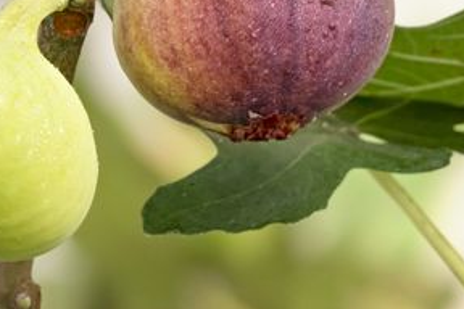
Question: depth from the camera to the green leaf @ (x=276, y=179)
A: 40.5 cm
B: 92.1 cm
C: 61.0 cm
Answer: A

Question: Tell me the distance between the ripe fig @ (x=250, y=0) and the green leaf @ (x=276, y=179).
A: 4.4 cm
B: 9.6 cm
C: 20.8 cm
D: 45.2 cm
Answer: B

